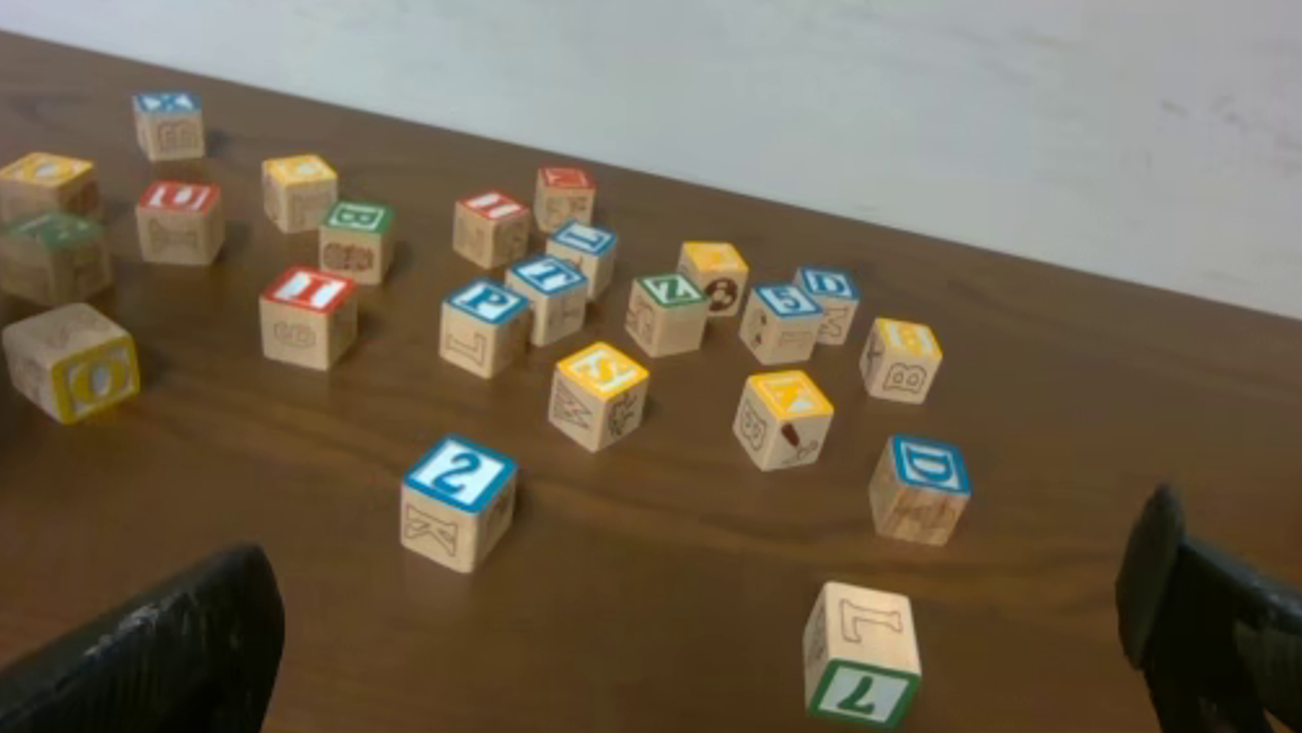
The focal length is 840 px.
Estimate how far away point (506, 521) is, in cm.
30.5
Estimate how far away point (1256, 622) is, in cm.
7.4
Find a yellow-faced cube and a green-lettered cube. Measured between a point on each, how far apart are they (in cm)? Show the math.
Yellow-faced cube: at (599, 394), depth ≈ 34.2 cm
Green-lettered cube: at (863, 672), depth ≈ 26.0 cm
Gap in the image plane ≈ 12.0 cm
Depth gap = 34.2 − 26.0 = 8.2 cm
Straight-line distance = √(gap in the image plane² + depth gap²) = √(12.0² + 8.2²) = 14.5 cm
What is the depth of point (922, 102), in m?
0.58
